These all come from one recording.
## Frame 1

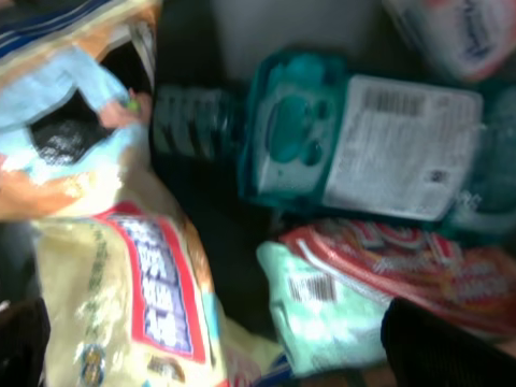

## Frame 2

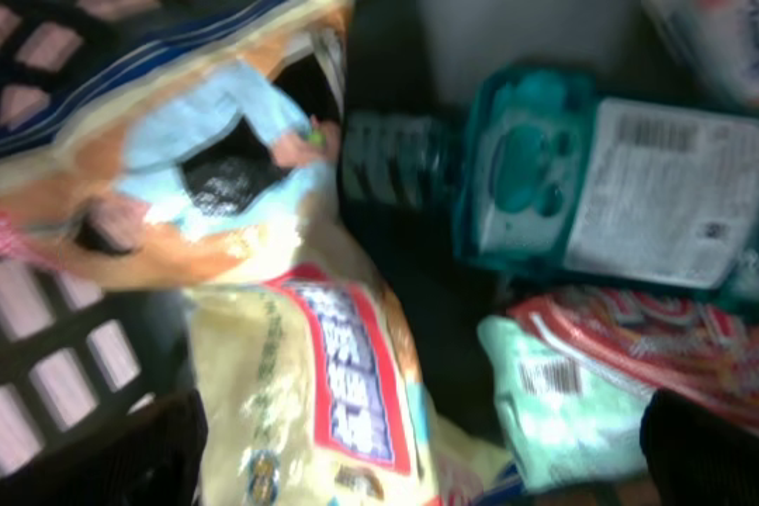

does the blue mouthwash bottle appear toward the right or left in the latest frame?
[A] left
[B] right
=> B
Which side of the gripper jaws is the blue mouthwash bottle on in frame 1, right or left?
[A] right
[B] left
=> A
